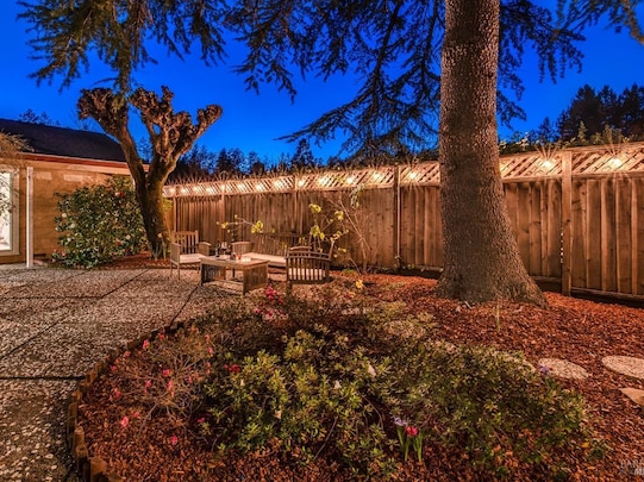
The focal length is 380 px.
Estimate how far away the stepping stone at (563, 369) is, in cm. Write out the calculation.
Opposite edges: (539, 359), (587, 377)
Real size ≈ 35.3 cm
Apparent size = √((587 - 539)² + (377 - 359)²) = 51 px
Depth = focal length · real size / apparent size = 380 · 35.3 / 51 = 263.0 cm
